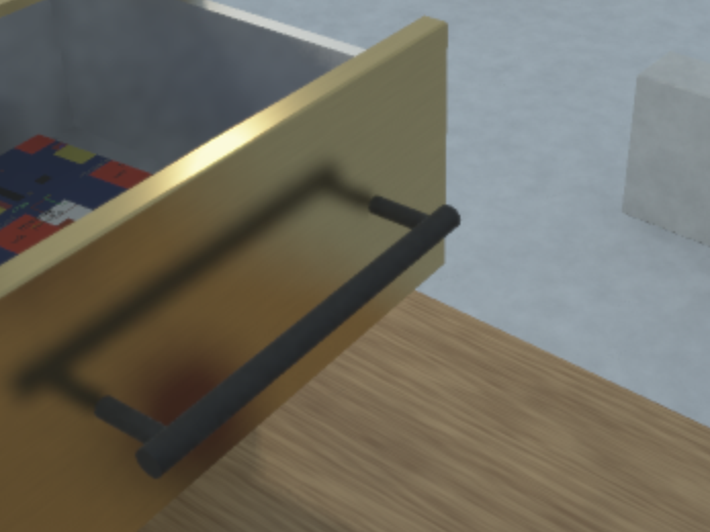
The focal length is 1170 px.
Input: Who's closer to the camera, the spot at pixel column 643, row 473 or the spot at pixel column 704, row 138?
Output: The spot at pixel column 643, row 473
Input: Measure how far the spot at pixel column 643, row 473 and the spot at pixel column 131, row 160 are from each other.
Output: 31.9 cm
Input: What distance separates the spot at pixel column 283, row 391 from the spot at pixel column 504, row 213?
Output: 203.3 cm
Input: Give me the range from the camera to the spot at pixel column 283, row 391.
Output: 46.8 cm
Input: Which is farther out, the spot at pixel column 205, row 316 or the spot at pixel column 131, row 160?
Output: The spot at pixel column 131, row 160
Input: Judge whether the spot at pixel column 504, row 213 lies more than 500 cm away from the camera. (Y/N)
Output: N
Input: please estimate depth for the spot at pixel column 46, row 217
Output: 55.9 cm
